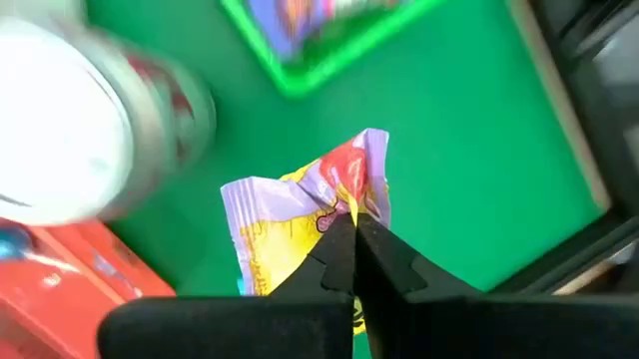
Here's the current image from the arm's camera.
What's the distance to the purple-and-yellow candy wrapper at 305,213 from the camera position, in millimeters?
The depth is 107 mm.
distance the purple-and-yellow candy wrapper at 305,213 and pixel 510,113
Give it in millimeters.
Approximately 207 mm.
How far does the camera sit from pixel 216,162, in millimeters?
I'd say 220 mm.
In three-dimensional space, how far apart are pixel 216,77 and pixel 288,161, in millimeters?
About 72 mm.
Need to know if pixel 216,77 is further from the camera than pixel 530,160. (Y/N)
N
